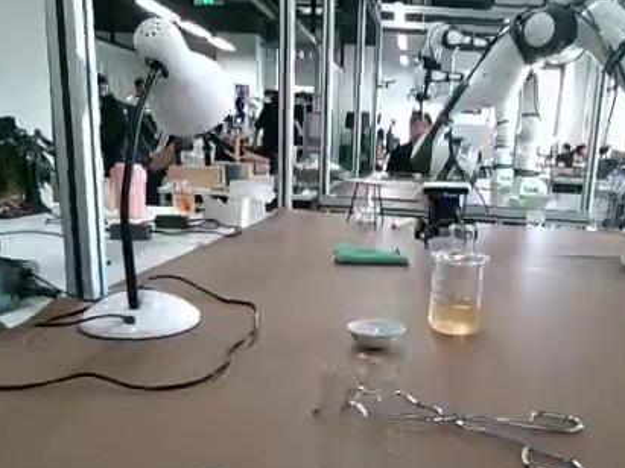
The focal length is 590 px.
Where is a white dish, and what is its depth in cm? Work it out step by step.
Location: (371, 333)
Edges: (352, 334), (400, 334)
Size in the image = 400 - 352 = 48 px
True size ≈ 5.6 cm
Distance from the camera = focal length × true size / size in the image = 590 × 5.6 / 48 = 68.8 cm
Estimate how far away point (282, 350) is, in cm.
67.4
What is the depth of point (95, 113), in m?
0.78
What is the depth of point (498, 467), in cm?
44.9
